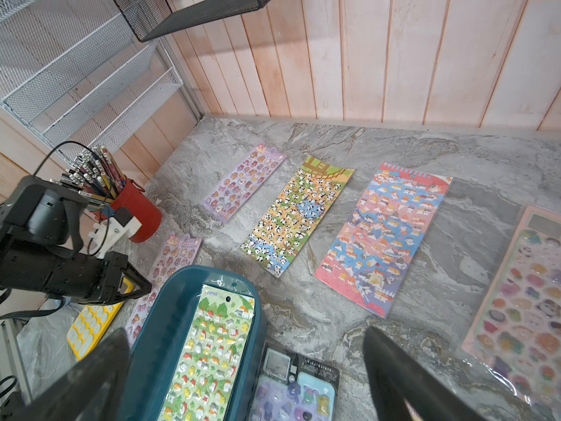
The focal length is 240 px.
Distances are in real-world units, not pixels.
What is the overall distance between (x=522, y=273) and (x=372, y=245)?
147mm

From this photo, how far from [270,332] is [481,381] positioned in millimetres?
220

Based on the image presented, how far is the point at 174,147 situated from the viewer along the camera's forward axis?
0.710m

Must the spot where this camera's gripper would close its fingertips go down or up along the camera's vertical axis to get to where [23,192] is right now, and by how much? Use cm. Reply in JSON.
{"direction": "up", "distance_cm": 6.8}

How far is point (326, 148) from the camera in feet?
1.636

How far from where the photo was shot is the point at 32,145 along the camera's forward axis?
461mm

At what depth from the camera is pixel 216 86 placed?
0.699m

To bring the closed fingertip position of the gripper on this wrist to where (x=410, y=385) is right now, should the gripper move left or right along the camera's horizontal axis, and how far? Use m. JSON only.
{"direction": "right", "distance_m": 0.050}

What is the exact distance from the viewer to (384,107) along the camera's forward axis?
1.661ft

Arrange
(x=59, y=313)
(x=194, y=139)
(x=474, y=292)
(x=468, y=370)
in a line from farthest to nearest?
(x=194, y=139), (x=59, y=313), (x=474, y=292), (x=468, y=370)

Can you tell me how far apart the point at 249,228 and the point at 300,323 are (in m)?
0.182

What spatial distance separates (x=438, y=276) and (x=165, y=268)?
44.1 cm

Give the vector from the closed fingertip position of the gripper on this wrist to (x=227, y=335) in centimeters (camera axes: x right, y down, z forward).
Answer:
(-6.7, 12.3, 24.6)

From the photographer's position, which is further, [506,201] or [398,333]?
[506,201]

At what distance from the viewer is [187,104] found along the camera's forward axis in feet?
2.326

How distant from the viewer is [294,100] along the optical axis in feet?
1.950

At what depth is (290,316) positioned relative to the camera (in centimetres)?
33.7

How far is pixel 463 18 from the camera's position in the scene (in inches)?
14.39

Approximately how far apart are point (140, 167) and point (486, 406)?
769mm

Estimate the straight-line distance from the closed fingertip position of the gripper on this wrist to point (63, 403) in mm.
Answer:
59

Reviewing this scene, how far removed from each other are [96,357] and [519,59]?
0.543 meters

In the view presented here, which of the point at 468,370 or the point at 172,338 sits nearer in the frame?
the point at 468,370

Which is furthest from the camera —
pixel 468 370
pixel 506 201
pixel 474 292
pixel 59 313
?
pixel 59 313

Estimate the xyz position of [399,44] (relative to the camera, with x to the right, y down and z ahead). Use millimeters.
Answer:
(195, -257, 420)

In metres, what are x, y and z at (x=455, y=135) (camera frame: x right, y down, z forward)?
(0.281, -0.114, 0.427)

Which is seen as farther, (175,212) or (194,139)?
(194,139)

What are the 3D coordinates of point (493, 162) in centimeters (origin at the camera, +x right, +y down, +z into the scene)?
(30.0, -6.4, 38.3)
